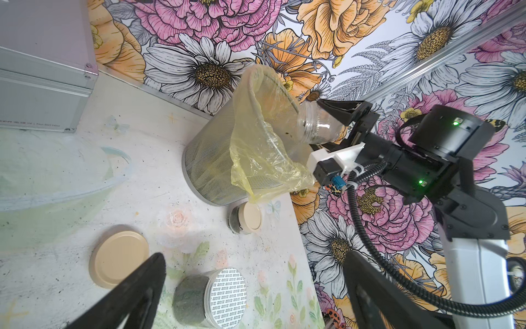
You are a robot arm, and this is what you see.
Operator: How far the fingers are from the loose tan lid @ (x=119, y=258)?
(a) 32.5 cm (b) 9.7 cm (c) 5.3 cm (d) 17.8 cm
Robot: a
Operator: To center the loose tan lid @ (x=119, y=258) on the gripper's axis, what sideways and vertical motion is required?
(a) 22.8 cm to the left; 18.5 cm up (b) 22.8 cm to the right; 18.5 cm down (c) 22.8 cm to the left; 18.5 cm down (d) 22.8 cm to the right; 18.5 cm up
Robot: c
